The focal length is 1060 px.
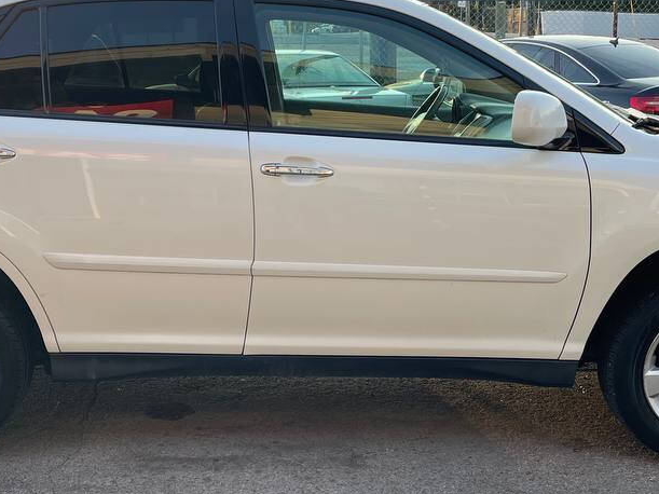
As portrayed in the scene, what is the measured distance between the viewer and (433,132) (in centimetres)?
399

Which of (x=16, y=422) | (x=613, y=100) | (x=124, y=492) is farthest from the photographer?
(x=613, y=100)

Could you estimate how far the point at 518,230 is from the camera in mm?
3938

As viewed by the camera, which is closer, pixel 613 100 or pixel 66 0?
pixel 66 0

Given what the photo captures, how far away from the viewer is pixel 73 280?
3.92 m

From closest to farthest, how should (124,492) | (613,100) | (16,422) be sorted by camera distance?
(124,492) → (16,422) → (613,100)

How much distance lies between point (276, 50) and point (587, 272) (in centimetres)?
143

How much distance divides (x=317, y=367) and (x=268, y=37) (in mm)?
1263

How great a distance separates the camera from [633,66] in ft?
32.2

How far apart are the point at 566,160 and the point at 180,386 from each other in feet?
7.17

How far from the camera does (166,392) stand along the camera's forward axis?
497cm

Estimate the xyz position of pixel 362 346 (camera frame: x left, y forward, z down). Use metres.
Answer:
(-0.13, 4.04, 0.38)

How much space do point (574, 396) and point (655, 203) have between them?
4.35 feet

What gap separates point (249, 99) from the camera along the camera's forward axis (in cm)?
395

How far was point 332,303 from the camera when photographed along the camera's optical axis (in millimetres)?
3967

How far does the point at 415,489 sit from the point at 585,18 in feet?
143

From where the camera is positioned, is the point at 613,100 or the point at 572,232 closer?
the point at 572,232

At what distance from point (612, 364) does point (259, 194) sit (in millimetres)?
1496

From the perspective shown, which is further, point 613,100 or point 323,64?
point 613,100

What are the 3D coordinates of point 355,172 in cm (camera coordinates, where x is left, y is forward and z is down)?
(-9, 389, -27)

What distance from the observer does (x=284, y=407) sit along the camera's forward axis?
477 centimetres

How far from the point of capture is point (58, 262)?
3.89m

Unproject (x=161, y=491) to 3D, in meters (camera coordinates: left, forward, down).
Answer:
(0.62, 3.84, 0.90)
